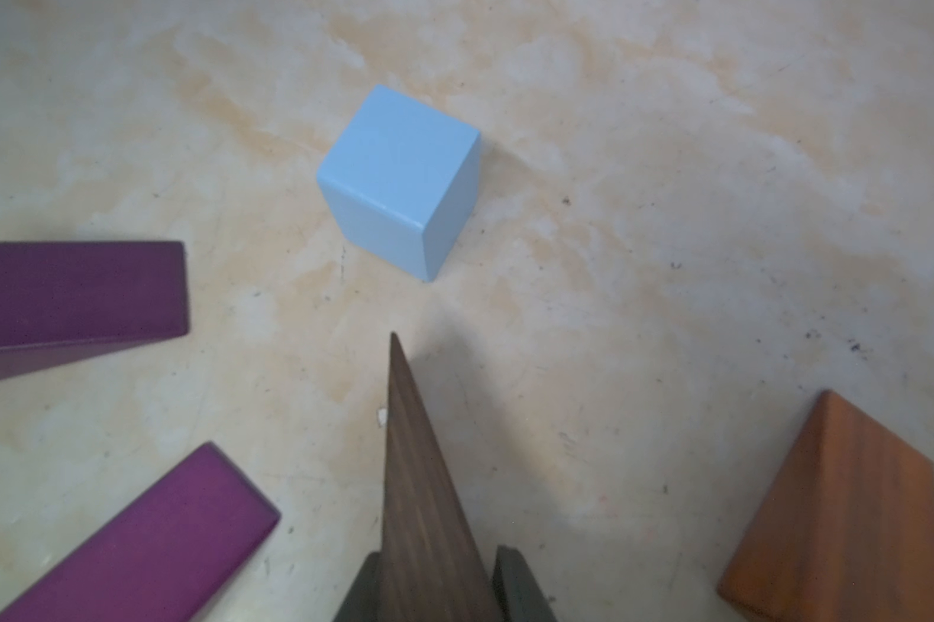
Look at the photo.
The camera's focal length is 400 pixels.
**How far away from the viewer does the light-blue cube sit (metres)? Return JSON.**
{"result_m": 0.093}

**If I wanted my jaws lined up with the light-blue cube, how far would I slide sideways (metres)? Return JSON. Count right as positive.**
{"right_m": -0.012}

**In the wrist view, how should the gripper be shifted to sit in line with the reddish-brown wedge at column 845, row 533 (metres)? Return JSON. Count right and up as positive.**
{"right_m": 0.085, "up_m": 0.015}

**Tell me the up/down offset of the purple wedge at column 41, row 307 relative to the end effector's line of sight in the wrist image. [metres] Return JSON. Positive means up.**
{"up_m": 0.049}

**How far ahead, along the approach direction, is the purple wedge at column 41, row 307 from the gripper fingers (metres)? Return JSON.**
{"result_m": 0.028}

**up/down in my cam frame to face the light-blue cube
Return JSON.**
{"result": "up"}

